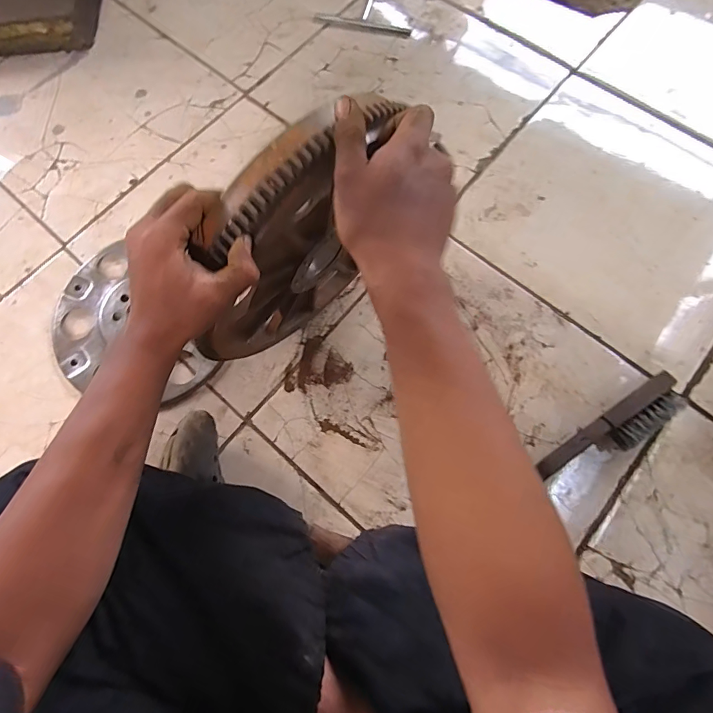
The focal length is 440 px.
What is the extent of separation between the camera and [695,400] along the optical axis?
0.644m

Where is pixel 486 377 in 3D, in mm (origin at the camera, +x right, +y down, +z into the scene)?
(78, 11, 285)

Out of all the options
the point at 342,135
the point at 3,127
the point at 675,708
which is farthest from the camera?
the point at 3,127

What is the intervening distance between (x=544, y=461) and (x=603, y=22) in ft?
2.575

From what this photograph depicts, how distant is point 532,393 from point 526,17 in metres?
0.693

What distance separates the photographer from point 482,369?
284 mm

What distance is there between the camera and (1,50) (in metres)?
0.681

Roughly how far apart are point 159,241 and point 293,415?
0.341 meters

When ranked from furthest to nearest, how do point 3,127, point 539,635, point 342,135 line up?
point 3,127
point 342,135
point 539,635

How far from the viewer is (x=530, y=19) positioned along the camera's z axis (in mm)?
792

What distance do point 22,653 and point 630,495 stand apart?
0.649 meters

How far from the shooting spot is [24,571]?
0.280m

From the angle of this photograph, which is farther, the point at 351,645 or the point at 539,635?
the point at 351,645

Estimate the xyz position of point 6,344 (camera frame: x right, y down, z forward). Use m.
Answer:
(-0.514, -0.018, 0.578)

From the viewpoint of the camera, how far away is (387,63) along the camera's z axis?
0.754 m

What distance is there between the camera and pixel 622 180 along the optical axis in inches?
27.81

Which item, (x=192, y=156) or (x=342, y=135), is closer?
(x=342, y=135)

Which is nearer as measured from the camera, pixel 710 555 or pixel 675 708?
pixel 675 708

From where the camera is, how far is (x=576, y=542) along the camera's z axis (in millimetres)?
582

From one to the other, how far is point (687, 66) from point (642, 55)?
2.92 inches

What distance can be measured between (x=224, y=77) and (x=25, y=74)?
0.371 m

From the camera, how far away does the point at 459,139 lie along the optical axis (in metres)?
0.721

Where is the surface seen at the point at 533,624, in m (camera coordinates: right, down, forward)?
(0.092, 0.143, 0.260)
